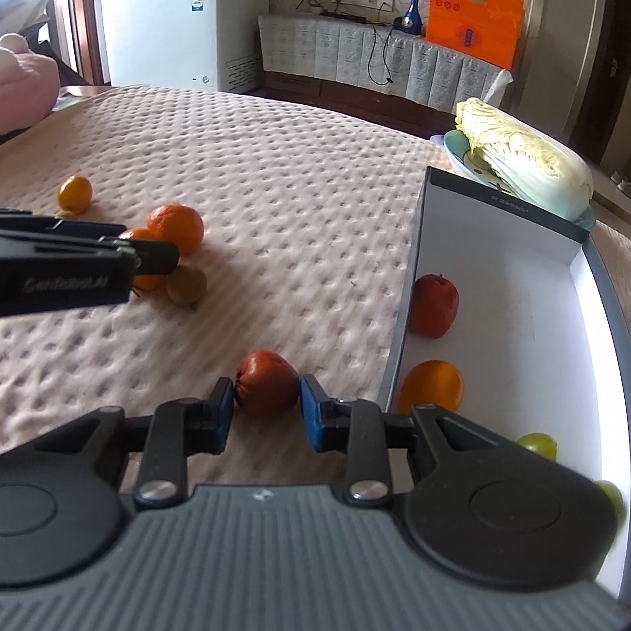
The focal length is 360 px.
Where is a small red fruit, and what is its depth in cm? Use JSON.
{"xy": [266, 384], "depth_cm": 13.4}
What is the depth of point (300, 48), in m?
1.452
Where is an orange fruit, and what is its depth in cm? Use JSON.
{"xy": [432, 386], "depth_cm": 14.6}
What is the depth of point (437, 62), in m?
1.170
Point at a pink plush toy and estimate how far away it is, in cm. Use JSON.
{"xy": [2, 90], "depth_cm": 34.5}
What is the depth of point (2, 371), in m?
0.176
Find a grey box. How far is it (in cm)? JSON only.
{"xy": [506, 214], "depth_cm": 25.3}
